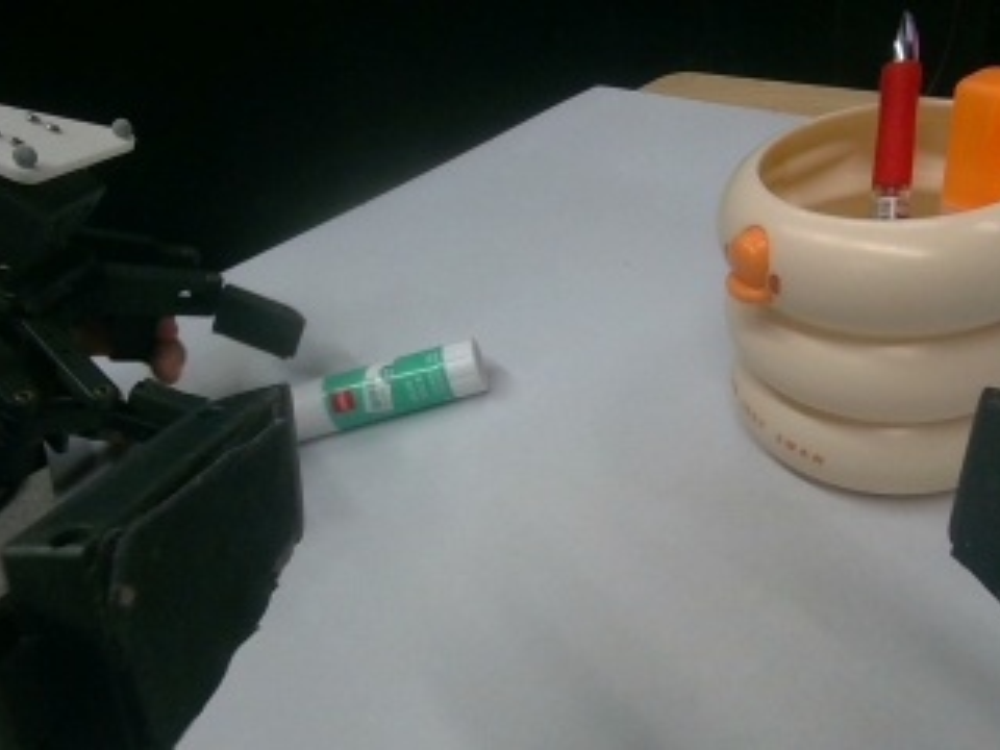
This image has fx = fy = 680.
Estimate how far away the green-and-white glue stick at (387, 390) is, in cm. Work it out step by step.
Actual size ~ 2.5 cm
Edge pixels: (380, 364), (395, 418)
Size in the image = sqrt((395 - 380)**2 + (418 - 364)**2) = 56 px
Depth = focal length * actual size / size in the image = 680 * 2.5 / 56 = 30.4 cm
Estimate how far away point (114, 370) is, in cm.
40.4
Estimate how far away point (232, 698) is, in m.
0.222
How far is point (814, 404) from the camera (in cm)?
20.5
